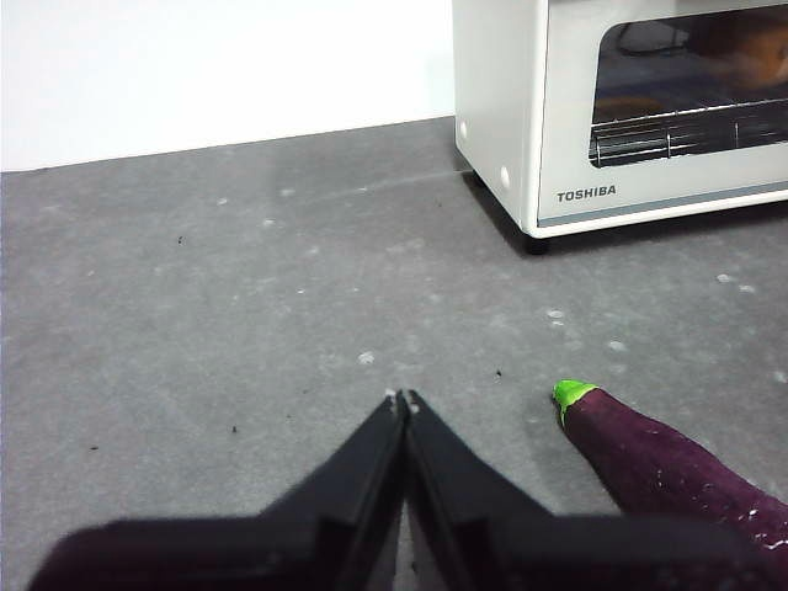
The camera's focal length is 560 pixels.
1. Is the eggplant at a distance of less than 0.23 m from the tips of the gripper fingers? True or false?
true
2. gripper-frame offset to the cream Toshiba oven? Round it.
right by 0.13 m, up by 0.05 m, forward by 0.27 m
